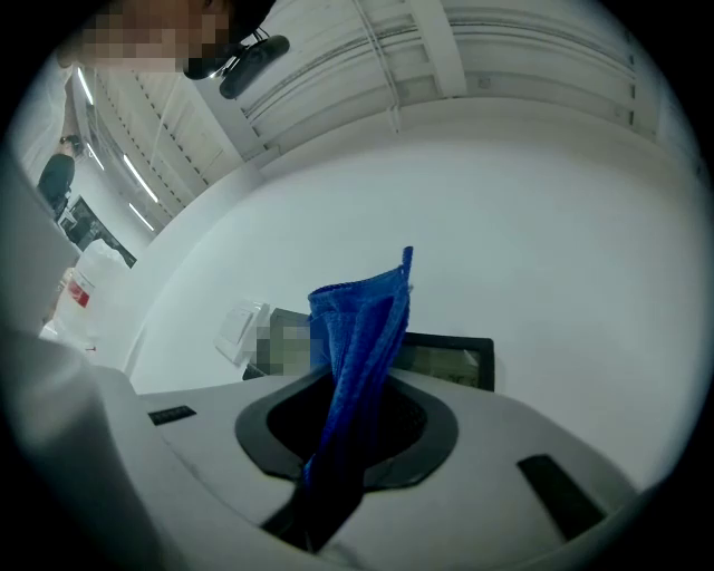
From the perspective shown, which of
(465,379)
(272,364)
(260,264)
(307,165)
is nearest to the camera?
(465,379)

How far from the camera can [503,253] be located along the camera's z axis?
126 millimetres

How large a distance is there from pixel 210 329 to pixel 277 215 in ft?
1.067

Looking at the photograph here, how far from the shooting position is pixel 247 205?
753 mm

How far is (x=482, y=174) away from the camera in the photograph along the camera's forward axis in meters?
0.213

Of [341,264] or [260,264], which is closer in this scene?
[341,264]

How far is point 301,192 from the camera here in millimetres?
472

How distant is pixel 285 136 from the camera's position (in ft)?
3.880

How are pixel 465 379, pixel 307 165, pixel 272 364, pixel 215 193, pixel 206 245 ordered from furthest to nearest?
1. pixel 215 193
2. pixel 307 165
3. pixel 206 245
4. pixel 272 364
5. pixel 465 379

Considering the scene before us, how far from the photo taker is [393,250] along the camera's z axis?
0.182 metres

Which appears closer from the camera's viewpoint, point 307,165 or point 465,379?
point 465,379

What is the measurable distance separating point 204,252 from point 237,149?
4.545 ft

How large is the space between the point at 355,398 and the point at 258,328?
0.552ft

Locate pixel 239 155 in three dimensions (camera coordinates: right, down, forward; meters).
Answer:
(-1.149, -1.235, 1.202)

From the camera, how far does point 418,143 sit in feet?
1.426

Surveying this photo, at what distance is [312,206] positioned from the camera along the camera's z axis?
0.358 m

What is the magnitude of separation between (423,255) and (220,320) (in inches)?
12.38

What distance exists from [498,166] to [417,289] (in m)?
0.300

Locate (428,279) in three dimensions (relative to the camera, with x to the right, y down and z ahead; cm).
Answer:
(6.4, -0.3, 14.4)

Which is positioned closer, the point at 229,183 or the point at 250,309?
the point at 250,309

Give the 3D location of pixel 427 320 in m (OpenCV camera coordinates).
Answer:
(0.054, 0.029, 0.122)

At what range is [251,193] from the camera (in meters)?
1.007

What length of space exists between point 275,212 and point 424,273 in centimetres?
46.8
